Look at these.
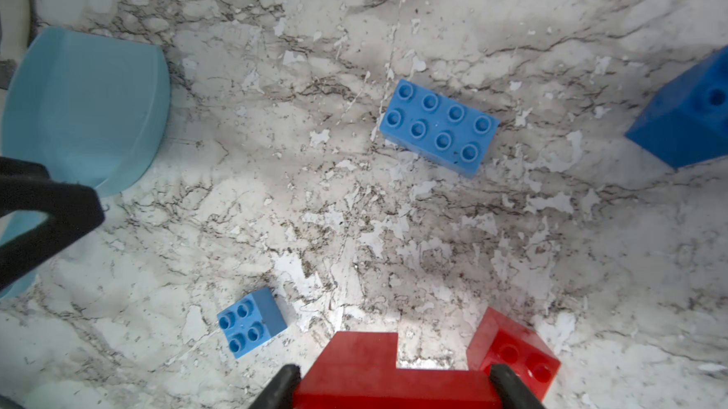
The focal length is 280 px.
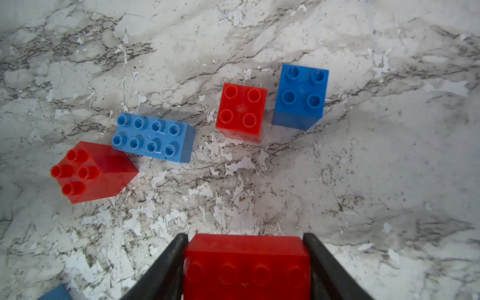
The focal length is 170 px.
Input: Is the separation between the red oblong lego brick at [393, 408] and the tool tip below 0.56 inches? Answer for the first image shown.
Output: nope
